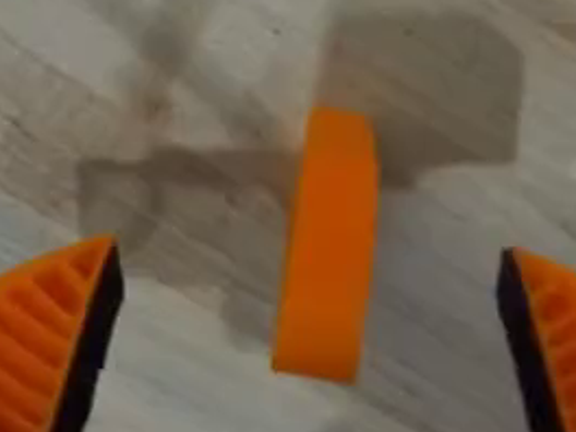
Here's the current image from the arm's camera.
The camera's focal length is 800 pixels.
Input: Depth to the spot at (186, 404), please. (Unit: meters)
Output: It's about 0.286 m away.
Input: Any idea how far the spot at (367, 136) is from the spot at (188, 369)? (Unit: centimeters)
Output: Approximately 11.1 cm.
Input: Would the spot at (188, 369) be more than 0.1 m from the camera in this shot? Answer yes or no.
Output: yes
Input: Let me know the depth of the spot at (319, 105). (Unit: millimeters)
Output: 244 mm, roughly.
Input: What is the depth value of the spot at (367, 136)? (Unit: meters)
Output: The camera is 0.225 m from the spot at (367, 136).
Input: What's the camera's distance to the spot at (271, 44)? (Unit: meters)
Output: 0.238 m.
